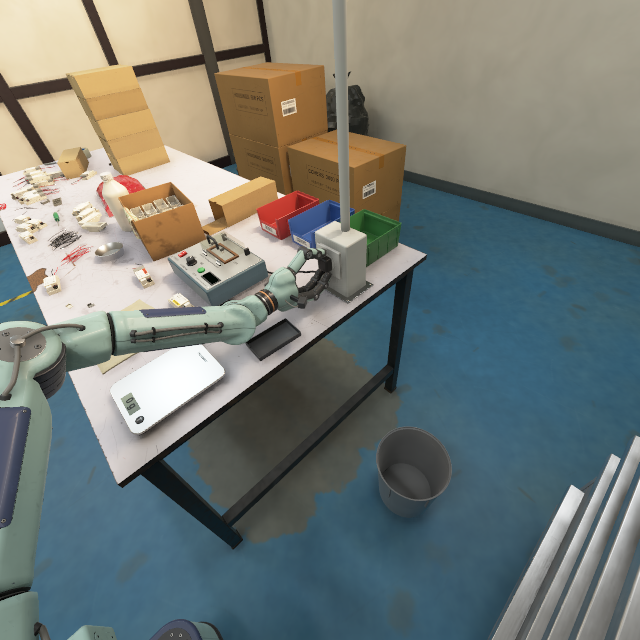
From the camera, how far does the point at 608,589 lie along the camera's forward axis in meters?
0.458

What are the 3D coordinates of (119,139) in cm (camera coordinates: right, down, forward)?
(-104.8, -94.4, 169.1)

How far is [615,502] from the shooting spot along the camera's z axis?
0.611 meters

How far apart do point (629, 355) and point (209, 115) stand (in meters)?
4.210

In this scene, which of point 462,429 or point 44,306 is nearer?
point 44,306

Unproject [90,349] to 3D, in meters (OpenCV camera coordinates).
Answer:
(-0.354, 0.045, 0.499)

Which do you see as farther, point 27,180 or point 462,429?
point 27,180

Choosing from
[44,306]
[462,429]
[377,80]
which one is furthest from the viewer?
[377,80]

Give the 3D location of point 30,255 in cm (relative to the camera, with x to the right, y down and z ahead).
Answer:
(-111.0, -24.7, 124.0)

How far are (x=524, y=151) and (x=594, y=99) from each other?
0.458m

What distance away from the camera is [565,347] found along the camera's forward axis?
1662mm

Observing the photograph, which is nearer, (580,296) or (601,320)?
(601,320)

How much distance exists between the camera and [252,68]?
2.154 m

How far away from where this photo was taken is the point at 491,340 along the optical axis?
1733 mm

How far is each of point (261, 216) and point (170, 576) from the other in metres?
1.306

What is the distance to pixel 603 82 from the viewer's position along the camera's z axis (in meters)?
1.933

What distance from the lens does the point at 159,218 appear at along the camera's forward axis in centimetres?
107.1

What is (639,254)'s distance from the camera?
2148 millimetres

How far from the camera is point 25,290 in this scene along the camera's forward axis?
2423 millimetres

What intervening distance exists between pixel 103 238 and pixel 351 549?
4.912 ft

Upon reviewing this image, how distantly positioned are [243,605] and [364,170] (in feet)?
6.430

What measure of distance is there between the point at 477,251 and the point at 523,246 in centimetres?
33.1

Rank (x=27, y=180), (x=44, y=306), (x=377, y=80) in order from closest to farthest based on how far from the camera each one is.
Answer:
1. (x=44, y=306)
2. (x=27, y=180)
3. (x=377, y=80)
